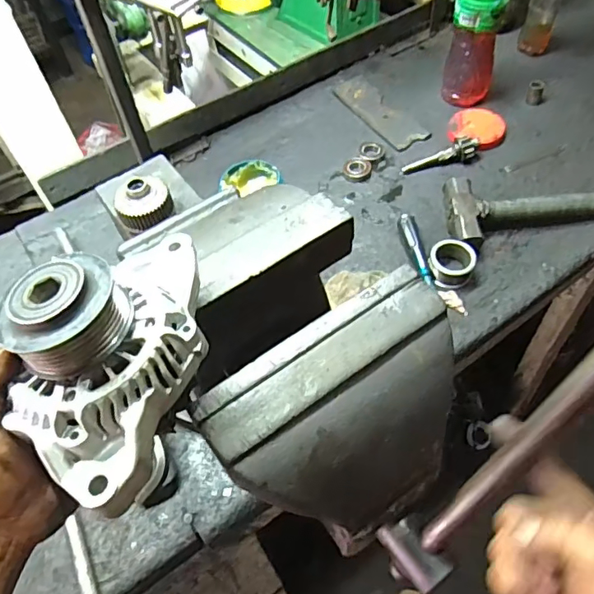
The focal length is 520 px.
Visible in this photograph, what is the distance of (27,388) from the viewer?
0.299 meters

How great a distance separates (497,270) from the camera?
713mm

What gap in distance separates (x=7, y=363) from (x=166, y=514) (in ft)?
1.102

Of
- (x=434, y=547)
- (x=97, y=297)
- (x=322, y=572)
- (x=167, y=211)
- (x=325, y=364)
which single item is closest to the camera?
(x=97, y=297)

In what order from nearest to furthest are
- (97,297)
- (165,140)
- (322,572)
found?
(97,297) < (165,140) < (322,572)

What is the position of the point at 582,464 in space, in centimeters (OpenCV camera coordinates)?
(73.1, 43.0, 133.4)

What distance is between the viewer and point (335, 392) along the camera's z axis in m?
0.356

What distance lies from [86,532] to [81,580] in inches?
1.98

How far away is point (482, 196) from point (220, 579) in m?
0.651

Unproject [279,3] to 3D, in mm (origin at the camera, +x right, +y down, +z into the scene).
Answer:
(-37, -607, 1077)

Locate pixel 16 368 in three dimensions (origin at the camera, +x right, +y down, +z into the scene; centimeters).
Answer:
(-16.4, 4.2, 30.3)

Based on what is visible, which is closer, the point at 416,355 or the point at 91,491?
the point at 91,491

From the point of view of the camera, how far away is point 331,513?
36.7cm

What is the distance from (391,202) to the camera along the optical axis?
78.0 centimetres

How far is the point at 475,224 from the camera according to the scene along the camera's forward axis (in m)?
0.708

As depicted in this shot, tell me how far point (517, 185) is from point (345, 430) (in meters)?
0.570

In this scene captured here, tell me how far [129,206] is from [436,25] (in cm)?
70.1

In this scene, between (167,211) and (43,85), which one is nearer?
(167,211)

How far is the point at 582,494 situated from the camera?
0.362 meters

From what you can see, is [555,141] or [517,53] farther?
[517,53]

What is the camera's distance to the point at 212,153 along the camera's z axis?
87.7 cm

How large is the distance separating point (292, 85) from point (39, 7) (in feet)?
5.438

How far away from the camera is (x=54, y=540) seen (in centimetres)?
55.9
